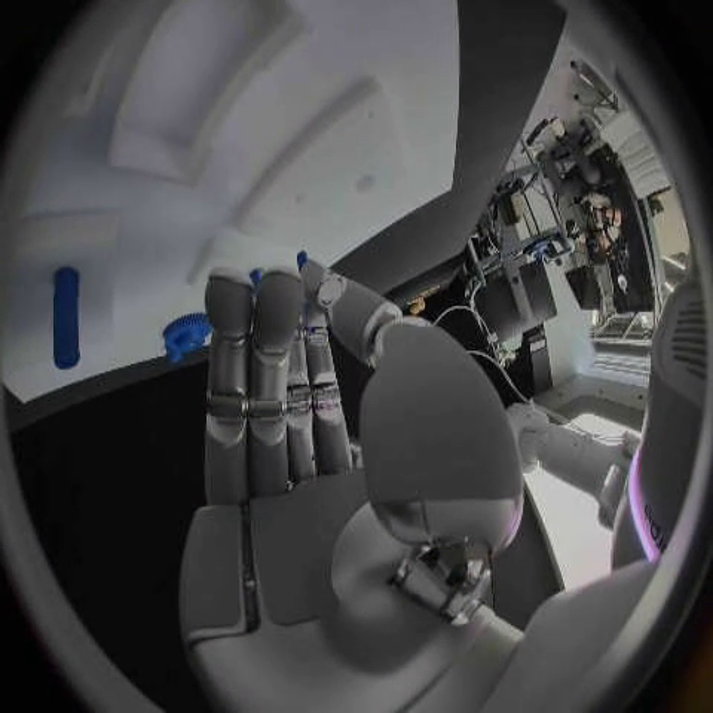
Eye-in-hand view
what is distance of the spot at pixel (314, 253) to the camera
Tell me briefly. In camera coordinates, the spot at pixel (314, 253) has a depth of 20.9 centimetres.
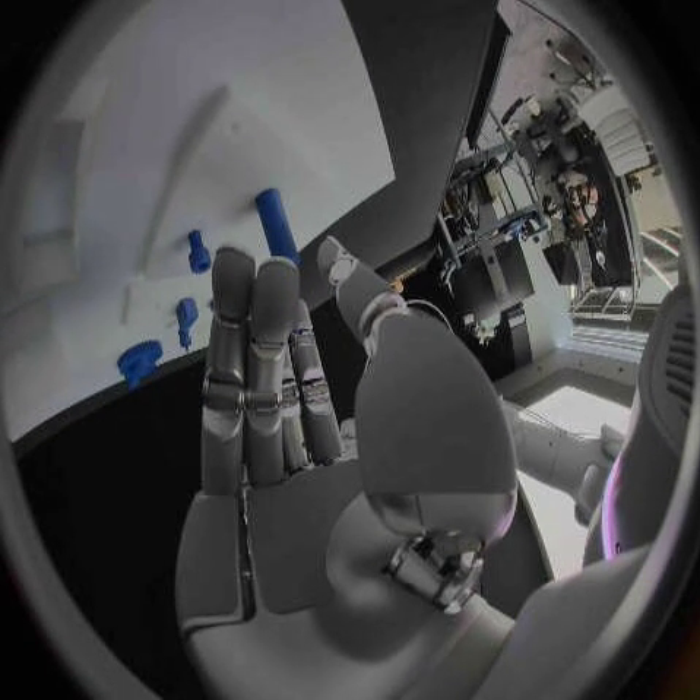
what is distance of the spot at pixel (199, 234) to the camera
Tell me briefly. In camera coordinates, the spot at pixel (199, 234) has a depth of 8.9 centimetres.
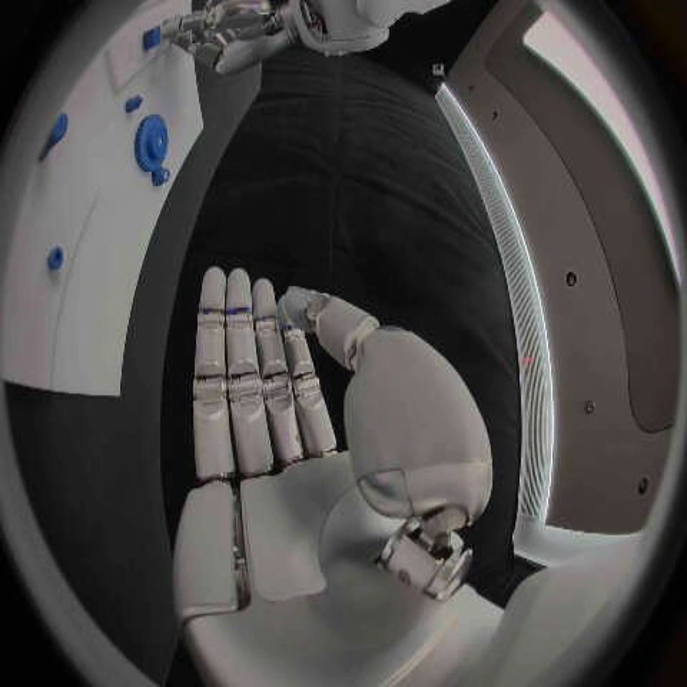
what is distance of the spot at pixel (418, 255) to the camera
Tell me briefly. In camera coordinates, the spot at pixel (418, 255) has a depth of 89.1 centimetres.
